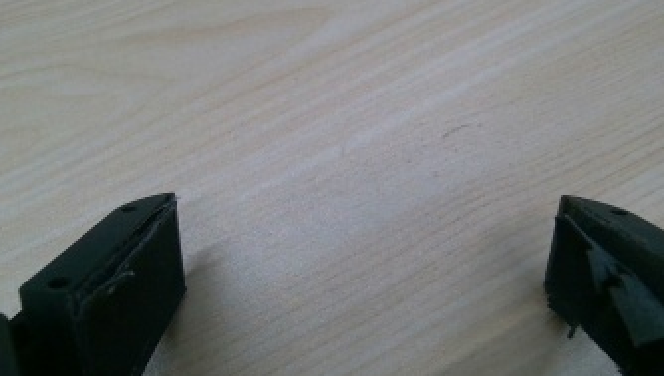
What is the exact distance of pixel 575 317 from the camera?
81 millimetres

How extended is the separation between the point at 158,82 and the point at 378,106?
65 millimetres

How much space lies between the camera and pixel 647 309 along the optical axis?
0.209 feet

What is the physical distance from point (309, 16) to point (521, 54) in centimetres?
6.7

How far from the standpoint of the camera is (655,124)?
0.395 ft

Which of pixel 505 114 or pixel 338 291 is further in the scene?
pixel 505 114

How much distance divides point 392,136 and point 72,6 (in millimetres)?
116

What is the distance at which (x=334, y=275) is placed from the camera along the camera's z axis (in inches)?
3.91

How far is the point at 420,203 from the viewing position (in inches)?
4.25

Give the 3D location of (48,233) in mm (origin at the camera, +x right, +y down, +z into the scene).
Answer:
(-69, 11, 103)

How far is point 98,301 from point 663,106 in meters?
0.148

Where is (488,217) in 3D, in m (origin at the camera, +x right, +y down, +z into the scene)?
(0.038, 0.007, 0.107)

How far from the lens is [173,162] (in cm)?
11.3

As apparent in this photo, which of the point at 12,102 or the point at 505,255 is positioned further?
the point at 12,102

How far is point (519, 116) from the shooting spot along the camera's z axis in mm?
121

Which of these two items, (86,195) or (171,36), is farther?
(171,36)

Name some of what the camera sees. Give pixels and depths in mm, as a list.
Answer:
- tabletop [332,106]: 122 mm

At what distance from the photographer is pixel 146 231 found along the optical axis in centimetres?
7.6
